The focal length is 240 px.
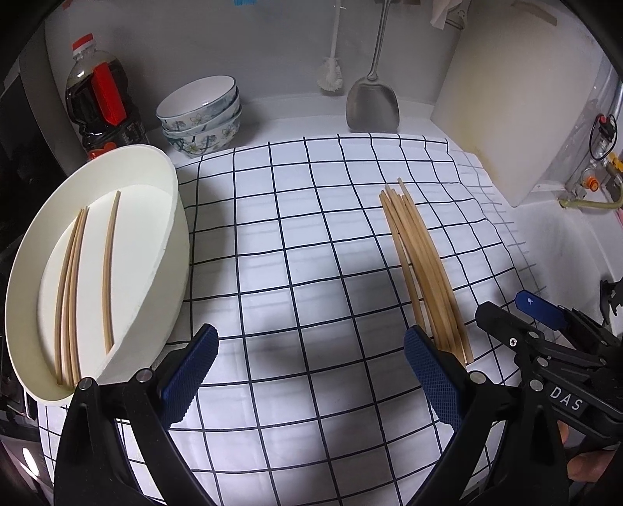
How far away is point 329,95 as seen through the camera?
0.347 metres

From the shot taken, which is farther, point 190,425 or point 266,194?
point 266,194

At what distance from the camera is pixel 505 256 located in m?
0.238

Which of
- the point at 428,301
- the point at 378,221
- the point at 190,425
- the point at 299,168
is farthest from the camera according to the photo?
the point at 299,168

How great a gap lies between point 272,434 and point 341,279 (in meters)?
0.148

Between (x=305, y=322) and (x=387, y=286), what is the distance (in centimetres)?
8.3

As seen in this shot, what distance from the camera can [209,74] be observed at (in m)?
0.261

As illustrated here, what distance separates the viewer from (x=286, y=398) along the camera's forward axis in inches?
6.43

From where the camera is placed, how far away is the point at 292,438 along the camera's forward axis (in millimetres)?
146

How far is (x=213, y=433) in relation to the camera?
0.141 metres

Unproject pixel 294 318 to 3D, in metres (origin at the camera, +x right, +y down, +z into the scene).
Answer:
(-0.014, 0.049, 0.198)

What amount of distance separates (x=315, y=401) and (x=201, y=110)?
316mm

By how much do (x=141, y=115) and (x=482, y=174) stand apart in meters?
0.585

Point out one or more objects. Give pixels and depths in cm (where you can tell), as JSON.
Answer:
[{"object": "metal spatula", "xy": [371, 101], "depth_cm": 28.9}, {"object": "white cutting board", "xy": [506, 97]}, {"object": "dark sauce bottle", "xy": [97, 104]}, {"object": "brush", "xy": [331, 74], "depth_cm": 30.1}, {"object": "white oval dish", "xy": [155, 249]}]

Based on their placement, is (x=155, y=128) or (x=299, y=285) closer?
(x=299, y=285)

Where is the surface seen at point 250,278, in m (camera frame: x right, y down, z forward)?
(-0.056, 0.016, 0.213)

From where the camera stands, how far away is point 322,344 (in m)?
0.187

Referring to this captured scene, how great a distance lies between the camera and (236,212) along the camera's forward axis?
0.250 m
